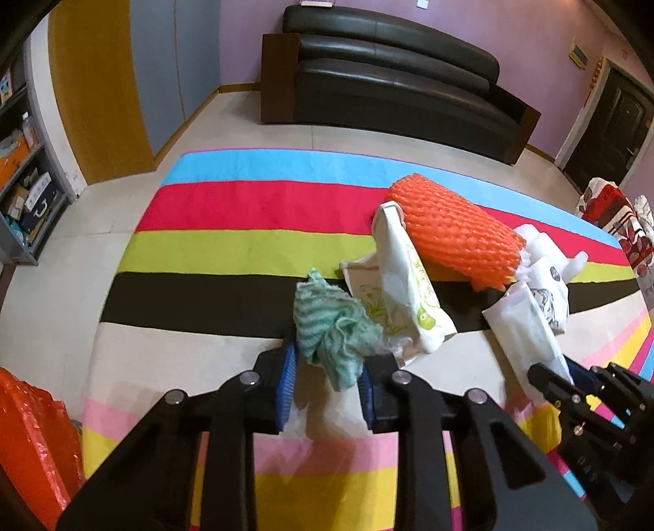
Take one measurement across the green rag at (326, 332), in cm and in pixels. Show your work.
Physical size: about 3.5 cm
Endpoints: (303, 355), (359, 302)
Apparent size = sqrt((359 - 303)^2 + (355 - 302)^2) = 77 px
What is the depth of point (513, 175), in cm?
135.9
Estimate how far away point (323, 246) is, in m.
0.190
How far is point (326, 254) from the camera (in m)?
0.186
